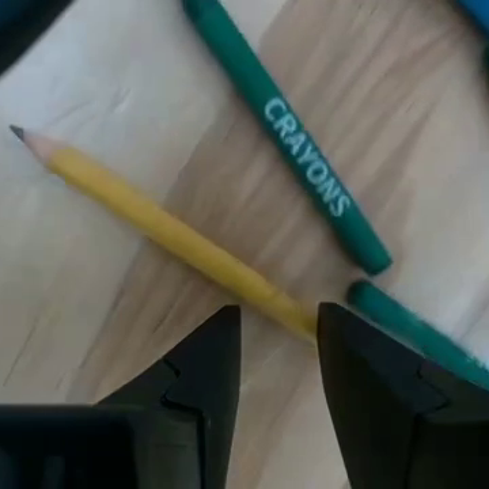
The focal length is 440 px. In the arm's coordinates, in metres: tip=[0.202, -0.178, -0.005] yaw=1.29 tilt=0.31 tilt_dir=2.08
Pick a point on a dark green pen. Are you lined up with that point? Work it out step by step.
Dark green pen: at (337, 205)
Going straight down, the gripper lands at: (278, 321)
Offset right in the image ≈ 0.013 m
Offset up in the image ≈ 0.030 m
Image right, in the arm's axes = (cos(yaw), sin(yaw)) = (cos(1.29), sin(1.29)) = (0.277, 0.961)
Image up, in the arm's axes = (-sin(yaw), cos(yaw)) = (-0.961, 0.277)
Move = offset right × image right + offset up × image up = 0.013 × (0.277, 0.961) + 0.030 × (-0.961, 0.277) = (-0.025, 0.021) m
New position = tip + move = (0.202, -0.178) + (-0.025, 0.021) = (0.177, -0.157) m
Length of the move = √((-0.025)² + 0.021²) = 0.033 m
Lined up (within 0.02 m)? 0.033 ≥ 0.02, so no
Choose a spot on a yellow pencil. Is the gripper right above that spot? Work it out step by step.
Yellow pencil: at (80, 170)
Going straight down, the gripper lands at: (278, 321)
Offset right in the image ≈ -0.047 m
Offset up in the image ≈ 0.039 m
Image right, in the arm's axes = (cos(yaw), sin(yaw)) = (cos(1.29), sin(1.29)) = (0.277, 0.961)
Image up, in the arm's axes = (-sin(yaw), cos(yaw)) = (-0.961, 0.277)
Move = offset right × image right + offset up × image up = -0.047 × (0.277, 0.961) + 0.039 × (-0.961, 0.277) = (-0.050, -0.034) m
New position = tip + move = (0.202, -0.178) + (-0.050, -0.034) = (0.152, -0.212) m
Length of the move = √((-0.050)² + (-0.034)²) = 0.060 m
Lined up (within 0.02 m)? 0.060 ≥ 0.02, so no
